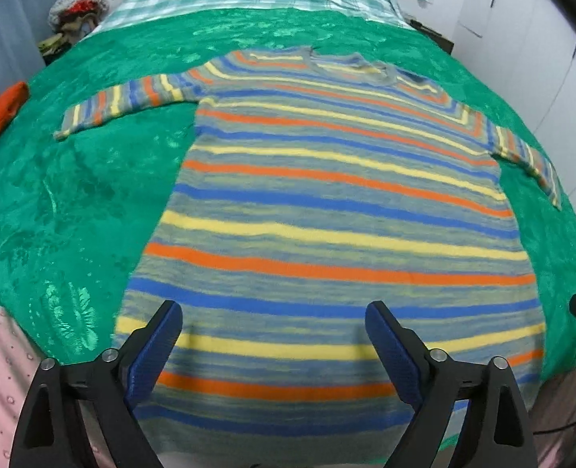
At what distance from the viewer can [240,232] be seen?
0.168 m

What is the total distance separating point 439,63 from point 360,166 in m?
0.616

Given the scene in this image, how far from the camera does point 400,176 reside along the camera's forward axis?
0.696 feet

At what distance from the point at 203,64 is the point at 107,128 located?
194 millimetres

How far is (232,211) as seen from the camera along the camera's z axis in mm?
176

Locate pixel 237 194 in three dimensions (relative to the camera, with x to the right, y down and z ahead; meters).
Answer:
(-0.038, -0.030, 0.184)

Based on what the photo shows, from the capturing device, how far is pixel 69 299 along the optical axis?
124 mm

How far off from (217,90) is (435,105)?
1.110 feet

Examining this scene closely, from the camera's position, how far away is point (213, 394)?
0.376ft

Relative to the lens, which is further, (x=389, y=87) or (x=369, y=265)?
(x=389, y=87)

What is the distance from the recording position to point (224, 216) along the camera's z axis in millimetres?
173

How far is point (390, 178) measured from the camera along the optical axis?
0.209m

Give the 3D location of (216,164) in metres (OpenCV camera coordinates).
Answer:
(-0.060, -0.059, 0.198)

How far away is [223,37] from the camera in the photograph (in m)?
0.404

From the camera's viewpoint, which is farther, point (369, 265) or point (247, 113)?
point (247, 113)

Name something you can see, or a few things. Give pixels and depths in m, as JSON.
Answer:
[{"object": "striped sweater", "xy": [316, 218], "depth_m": 0.179}, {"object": "green bedspread", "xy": [75, 210], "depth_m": 0.165}]

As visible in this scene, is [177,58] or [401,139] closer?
[401,139]

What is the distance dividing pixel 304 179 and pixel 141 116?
0.218 meters
